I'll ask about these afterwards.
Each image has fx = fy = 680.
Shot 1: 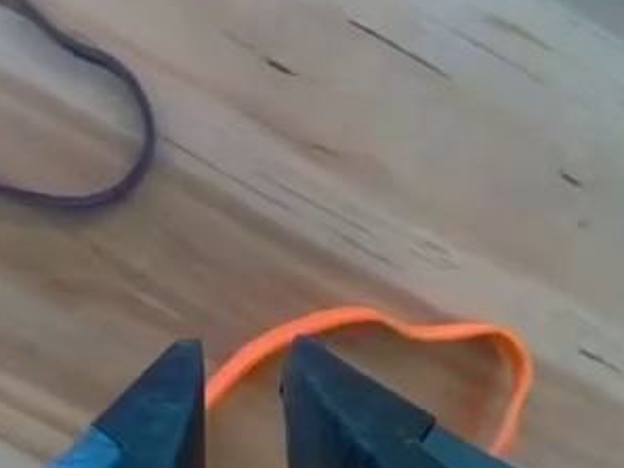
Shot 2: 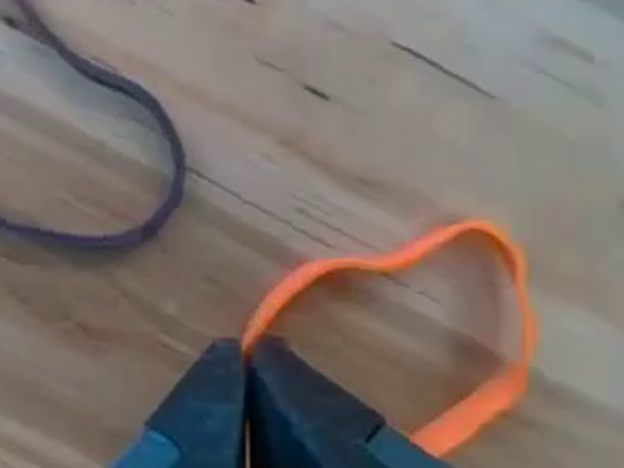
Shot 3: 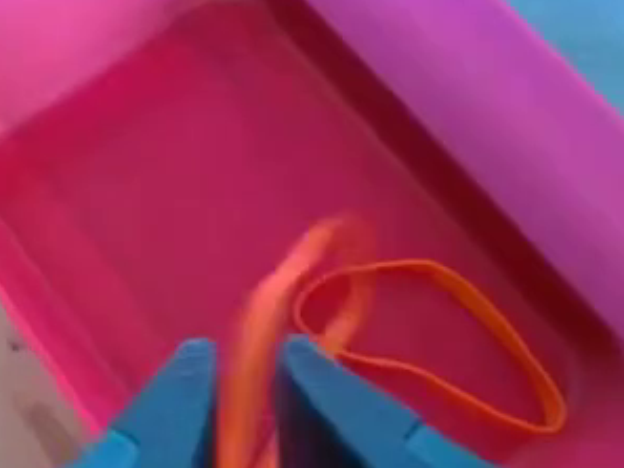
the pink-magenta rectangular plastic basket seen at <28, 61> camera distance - 18.0 cm
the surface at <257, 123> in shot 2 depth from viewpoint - 11.3 cm
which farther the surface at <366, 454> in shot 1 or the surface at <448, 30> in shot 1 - the surface at <448, 30> in shot 1
